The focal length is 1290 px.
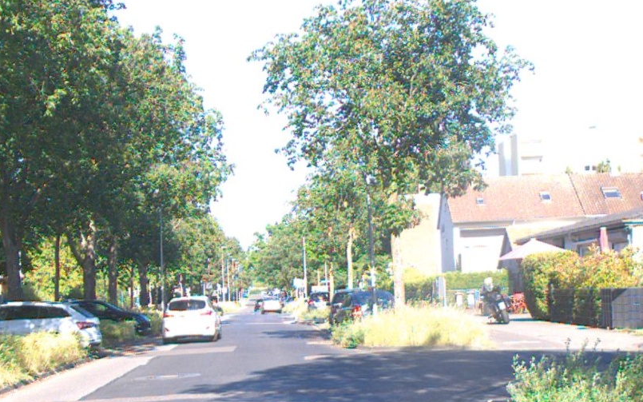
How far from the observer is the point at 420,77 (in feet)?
110

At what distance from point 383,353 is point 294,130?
9.07 m

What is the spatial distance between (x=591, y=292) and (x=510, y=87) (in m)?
6.18

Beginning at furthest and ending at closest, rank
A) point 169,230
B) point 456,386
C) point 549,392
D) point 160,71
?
point 169,230 → point 160,71 → point 456,386 → point 549,392

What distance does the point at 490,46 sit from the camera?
1313 inches

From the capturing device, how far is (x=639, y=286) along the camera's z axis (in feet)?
111

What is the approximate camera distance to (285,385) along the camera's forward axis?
2023cm

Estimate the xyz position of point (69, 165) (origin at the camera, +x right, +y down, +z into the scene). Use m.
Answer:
(-8.02, -1.06, 40.88)

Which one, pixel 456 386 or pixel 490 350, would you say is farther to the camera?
pixel 490 350

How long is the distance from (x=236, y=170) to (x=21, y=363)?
3990cm

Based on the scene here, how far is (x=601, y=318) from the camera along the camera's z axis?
120ft

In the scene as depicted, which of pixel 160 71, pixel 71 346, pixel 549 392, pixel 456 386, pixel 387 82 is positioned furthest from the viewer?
pixel 160 71

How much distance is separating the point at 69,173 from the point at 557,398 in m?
29.5

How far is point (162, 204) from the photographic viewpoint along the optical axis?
65.3 metres

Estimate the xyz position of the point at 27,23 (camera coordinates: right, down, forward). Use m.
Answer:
(-5.38, -3.08, 23.69)

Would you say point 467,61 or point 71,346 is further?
point 467,61

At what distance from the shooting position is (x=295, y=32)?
35.9 m

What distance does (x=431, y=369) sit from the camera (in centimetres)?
2279

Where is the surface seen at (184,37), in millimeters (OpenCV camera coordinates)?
(-4455, -5034, 42263)

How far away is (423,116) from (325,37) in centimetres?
479

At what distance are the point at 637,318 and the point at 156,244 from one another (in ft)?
143

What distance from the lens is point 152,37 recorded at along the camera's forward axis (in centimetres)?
4179

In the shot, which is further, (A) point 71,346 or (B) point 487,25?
(B) point 487,25
